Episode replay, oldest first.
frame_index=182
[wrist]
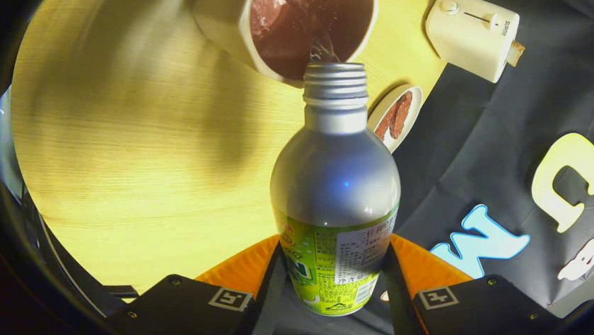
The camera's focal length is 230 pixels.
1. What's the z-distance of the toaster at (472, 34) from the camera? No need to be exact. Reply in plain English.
Approximately 23 cm.
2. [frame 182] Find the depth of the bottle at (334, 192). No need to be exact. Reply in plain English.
9 cm from the camera.
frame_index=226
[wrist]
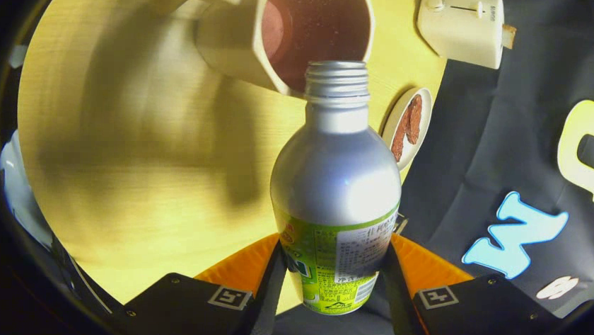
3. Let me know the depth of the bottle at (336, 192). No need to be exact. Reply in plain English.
About 9 cm from the camera.
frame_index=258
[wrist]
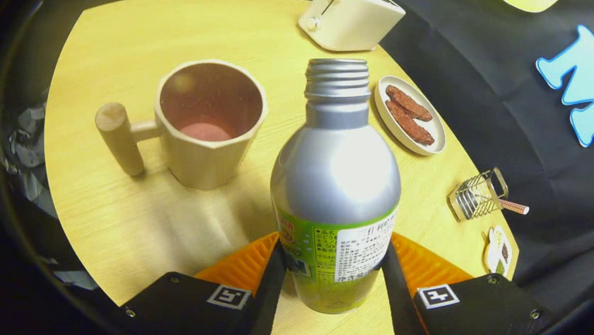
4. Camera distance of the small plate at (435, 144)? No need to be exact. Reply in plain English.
Maybe 39 cm.
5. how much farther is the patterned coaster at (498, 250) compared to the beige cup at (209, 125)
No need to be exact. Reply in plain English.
10 cm.
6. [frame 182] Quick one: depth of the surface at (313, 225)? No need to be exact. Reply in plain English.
It's 9 cm away.
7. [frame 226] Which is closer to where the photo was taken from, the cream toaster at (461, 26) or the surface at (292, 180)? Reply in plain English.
The surface at (292, 180) is closest.
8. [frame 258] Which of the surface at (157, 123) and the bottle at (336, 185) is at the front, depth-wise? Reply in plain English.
The bottle at (336, 185) sits closer.
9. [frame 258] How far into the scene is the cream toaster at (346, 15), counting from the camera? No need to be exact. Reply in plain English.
It's roughly 32 cm from the lens.
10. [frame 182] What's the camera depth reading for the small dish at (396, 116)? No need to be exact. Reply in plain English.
It's 44 cm away.
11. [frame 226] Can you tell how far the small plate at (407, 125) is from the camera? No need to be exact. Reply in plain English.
Its depth is about 44 cm.
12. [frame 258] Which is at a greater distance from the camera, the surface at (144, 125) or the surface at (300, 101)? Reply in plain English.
The surface at (300, 101) is farther.
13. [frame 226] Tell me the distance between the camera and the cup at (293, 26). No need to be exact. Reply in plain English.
18 cm or so.
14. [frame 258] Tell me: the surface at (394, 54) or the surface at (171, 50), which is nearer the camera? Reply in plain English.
The surface at (171, 50) sits closer.
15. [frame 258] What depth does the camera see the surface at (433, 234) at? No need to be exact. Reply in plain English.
I'd estimate 30 cm.
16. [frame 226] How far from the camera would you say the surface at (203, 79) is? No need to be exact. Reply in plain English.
Roughly 19 cm from the viewpoint.
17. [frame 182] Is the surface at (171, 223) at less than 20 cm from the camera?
nope
